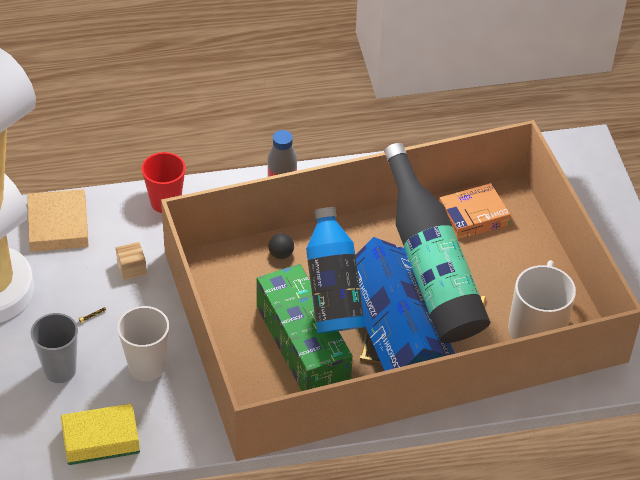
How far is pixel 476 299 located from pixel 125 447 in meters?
0.531

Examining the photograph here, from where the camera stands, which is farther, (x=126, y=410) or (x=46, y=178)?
(x=46, y=178)

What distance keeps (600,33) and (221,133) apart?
97.0 centimetres

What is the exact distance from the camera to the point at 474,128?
13.267 ft

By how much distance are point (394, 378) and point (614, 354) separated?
1.157 feet

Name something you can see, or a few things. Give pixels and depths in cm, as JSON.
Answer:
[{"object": "bottle", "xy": [333, 276], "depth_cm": 229.3}, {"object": "mug", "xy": [542, 296], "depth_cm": 246.0}]

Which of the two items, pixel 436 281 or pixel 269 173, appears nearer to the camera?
pixel 436 281

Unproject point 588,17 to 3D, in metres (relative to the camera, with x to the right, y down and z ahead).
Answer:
(0.656, -0.544, 4.029)

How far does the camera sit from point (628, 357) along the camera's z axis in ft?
7.915

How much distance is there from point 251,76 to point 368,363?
185.3 centimetres

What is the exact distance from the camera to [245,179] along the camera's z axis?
2644 mm

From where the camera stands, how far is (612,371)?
2411 mm

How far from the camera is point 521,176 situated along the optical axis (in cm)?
266.1

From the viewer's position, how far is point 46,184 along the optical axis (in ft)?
12.733

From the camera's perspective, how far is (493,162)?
2617mm

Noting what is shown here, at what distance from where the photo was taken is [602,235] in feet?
8.484

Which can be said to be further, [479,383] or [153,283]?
[153,283]

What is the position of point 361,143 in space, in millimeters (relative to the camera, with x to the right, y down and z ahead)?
(101, -234, 3999)
